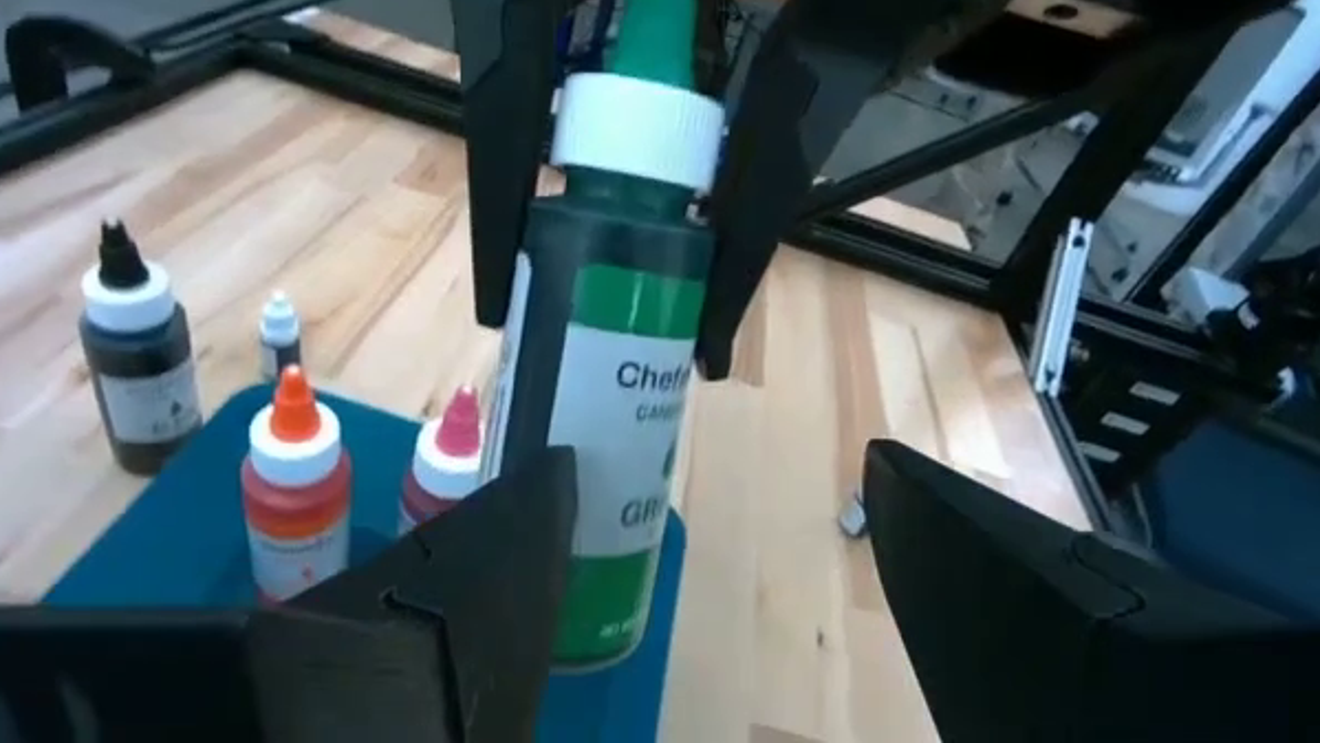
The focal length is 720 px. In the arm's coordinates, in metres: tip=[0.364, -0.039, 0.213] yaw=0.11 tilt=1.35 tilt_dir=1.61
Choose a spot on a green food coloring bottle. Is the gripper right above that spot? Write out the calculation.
Green food coloring bottle: pixel (620, 411)
Where the gripper would land: (671, 587)
Error right in the picture ≈ -0.017 m
Error up in the picture ≈ 0.007 m
Picture right, in the arm's axes = (cos(yaw), sin(yaw)) = (cos(0.11), sin(0.11)) = (0.994, 0.110)
Picture up, in the arm's axes = (-sin(yaw), cos(yaw)) = (-0.110, 0.994)
Move = error right · picture right + error up · picture up = -0.017 · (0.994, 0.110) + 0.007 · (-0.110, 0.994) = (-0.018, 0.005) m
New position = tip + move = (0.364, -0.039) + (-0.018, 0.005) = (0.346, -0.034) m
Distance to move = √((-0.018)² + 0.005²) = 0.019 m
Lined up (within 0.02 m)? 0.019 < 0.02, so yes
